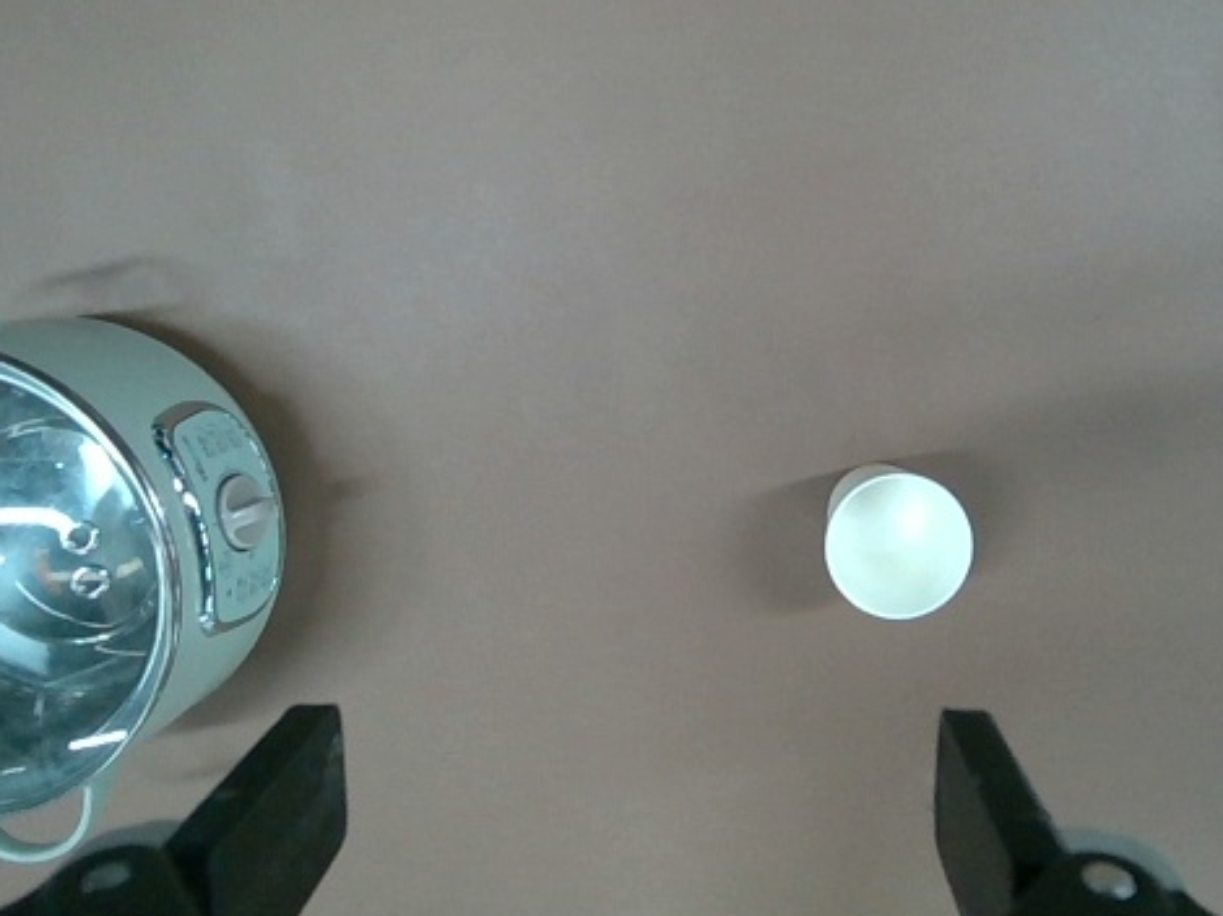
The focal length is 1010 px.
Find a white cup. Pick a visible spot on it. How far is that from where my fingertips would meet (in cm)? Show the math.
Where the fingertips would meet: at (639, 764), depth: about 16.4 cm
White cup: at (899, 534), depth: about 52.4 cm
Forward = object depth - fingertip depth = 52.4 - 16.4 = 36.0 cm
Right of the fingertips: about 11.2 cm
Down from the fingertips: about 1.6 cm
Total distance = sqrt(forward^2 + right^2 + down^2) = sqrt(36.0^2 + 11.2^2 + 1.6^2) = 37.7 cm
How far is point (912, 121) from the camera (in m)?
0.582
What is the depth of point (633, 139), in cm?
58.7
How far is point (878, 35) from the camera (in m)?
0.576
